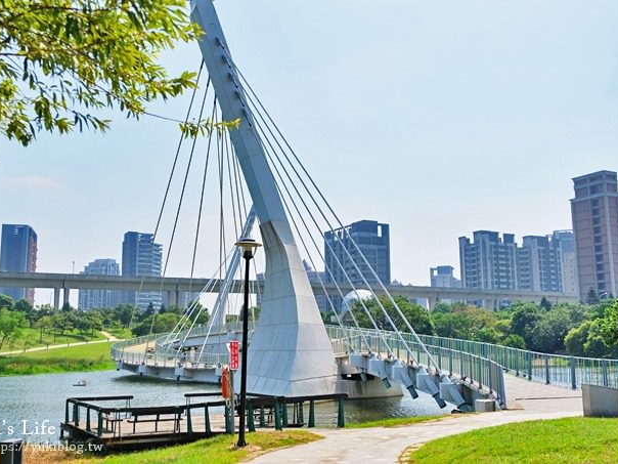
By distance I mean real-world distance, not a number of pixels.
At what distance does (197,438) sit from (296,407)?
10.7 feet

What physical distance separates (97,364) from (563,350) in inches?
1798

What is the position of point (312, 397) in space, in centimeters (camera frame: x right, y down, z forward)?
(9, 439, 1674)

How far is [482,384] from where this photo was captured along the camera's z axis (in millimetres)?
20788

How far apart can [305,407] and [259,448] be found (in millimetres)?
13719

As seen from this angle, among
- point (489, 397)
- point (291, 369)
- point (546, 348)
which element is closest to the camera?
point (489, 397)

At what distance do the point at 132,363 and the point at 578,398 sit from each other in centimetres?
3590

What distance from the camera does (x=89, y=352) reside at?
6772 centimetres

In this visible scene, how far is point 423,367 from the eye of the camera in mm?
24395

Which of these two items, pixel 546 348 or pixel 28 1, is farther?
pixel 546 348

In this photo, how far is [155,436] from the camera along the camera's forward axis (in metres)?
15.7

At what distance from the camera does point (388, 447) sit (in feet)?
38.3

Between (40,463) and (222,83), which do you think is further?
(222,83)

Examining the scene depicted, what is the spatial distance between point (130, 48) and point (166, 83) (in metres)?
0.89

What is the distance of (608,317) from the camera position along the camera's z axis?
15.7 m

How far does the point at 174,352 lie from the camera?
50.7 meters

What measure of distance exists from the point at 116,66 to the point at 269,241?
2182 centimetres

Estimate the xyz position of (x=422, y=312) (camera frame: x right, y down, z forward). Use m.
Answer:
(11.80, 8.44, 66.18)

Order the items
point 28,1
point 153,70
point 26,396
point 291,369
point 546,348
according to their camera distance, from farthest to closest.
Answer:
point 546,348
point 26,396
point 291,369
point 153,70
point 28,1

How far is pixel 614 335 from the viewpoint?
15186 millimetres

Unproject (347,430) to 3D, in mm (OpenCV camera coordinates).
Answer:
(887, 4595, 14647)

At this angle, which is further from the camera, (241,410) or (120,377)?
(120,377)

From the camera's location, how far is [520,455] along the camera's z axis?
8.78m
